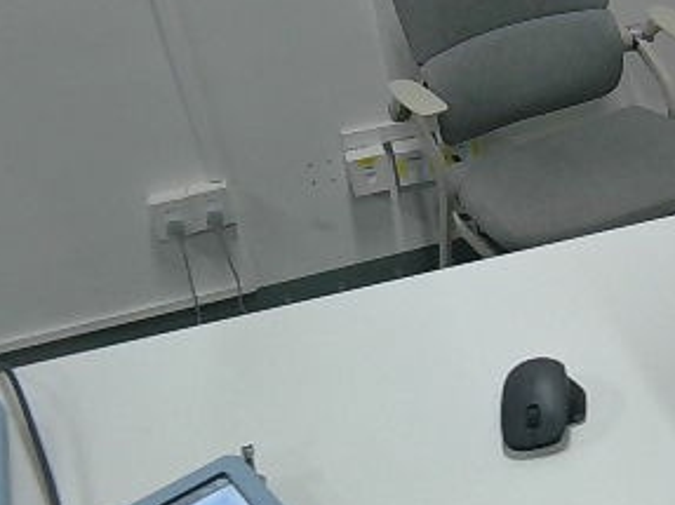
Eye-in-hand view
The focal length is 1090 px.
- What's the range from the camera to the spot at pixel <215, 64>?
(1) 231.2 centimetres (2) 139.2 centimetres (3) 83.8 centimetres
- 1
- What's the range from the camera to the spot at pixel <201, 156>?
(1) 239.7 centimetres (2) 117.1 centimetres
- 1
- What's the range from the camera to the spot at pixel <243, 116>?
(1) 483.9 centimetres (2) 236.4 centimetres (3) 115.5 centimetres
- 2
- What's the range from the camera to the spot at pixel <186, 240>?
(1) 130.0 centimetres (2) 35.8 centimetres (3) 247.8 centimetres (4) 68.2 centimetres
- 3
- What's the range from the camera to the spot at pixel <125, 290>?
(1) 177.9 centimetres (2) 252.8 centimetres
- 2
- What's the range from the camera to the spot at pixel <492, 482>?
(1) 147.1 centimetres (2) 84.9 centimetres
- 2
